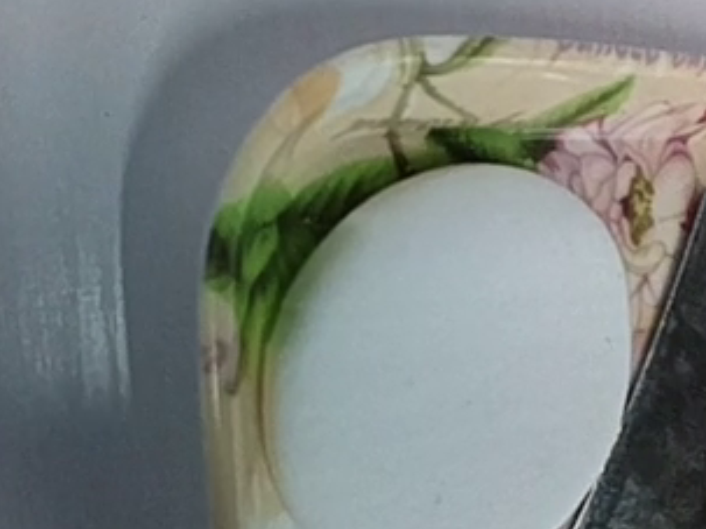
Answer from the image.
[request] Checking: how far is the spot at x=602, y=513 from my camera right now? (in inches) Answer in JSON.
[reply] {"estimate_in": 4.4}
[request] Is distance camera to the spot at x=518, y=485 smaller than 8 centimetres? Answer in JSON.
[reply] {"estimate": false}
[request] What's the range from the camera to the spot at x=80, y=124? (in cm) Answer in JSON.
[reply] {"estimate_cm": 7.7}
